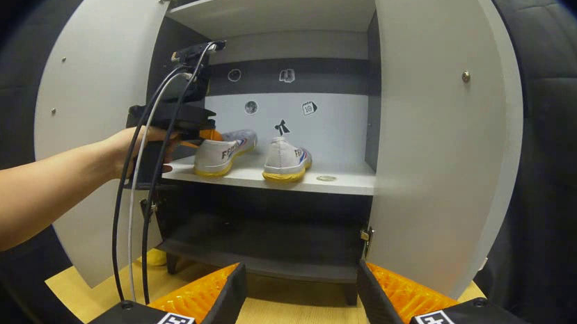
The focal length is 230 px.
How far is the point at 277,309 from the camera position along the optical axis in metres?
0.368

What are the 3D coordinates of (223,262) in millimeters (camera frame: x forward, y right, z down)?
(429, -146, 248)

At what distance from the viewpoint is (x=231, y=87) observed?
581mm

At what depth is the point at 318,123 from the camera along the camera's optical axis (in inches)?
21.88

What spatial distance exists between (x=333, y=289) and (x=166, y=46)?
0.759m

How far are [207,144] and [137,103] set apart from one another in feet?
0.659

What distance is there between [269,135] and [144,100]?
334 millimetres

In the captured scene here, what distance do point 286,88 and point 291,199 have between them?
0.359 m

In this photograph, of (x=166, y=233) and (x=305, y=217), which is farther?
(x=305, y=217)

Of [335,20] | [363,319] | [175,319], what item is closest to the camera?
[175,319]

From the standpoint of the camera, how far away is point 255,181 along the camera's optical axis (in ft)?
1.194

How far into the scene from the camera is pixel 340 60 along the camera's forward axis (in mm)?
512

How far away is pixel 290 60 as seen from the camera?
1.763 ft

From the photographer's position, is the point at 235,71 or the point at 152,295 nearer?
the point at 152,295

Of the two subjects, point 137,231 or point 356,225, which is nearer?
point 137,231

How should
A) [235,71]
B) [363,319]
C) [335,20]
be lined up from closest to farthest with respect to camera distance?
[363,319]
[335,20]
[235,71]

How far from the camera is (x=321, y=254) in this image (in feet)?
1.557

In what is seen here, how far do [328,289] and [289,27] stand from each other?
0.765 metres

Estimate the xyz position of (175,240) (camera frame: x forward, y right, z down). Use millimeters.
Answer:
(483, -291, 221)

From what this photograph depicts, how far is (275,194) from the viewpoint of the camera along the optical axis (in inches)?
25.88

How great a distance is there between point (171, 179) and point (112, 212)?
0.511 feet

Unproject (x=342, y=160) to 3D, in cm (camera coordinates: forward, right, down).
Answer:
(56.1, 14.0, -0.6)

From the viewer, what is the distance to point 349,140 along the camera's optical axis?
1.802 ft
